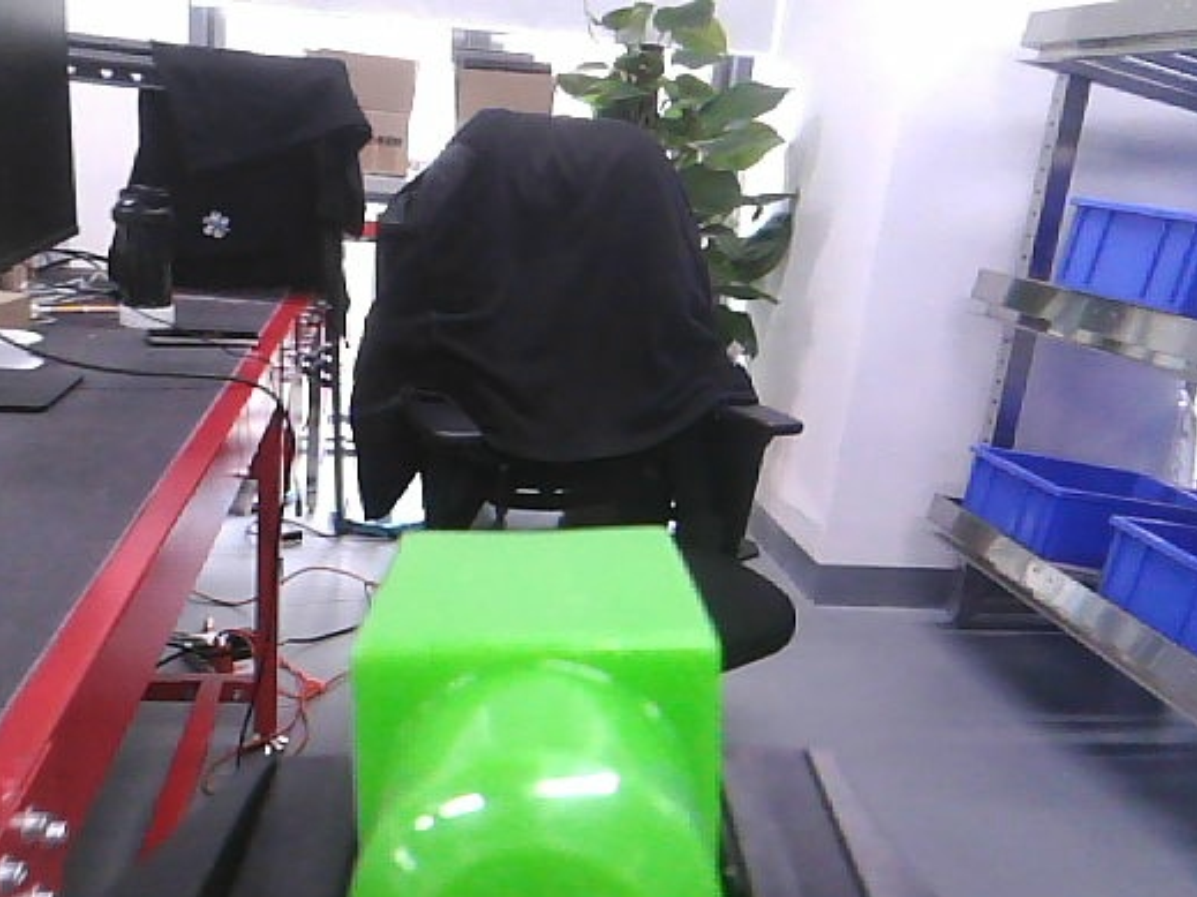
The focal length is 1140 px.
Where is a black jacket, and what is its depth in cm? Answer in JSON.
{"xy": [259, 139], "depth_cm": 199.7}
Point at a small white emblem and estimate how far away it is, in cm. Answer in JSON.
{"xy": [215, 224], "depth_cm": 210.7}
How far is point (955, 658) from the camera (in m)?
2.611
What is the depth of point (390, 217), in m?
1.840
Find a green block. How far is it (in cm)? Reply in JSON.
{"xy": [531, 635], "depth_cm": 9.2}
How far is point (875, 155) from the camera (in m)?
2.577
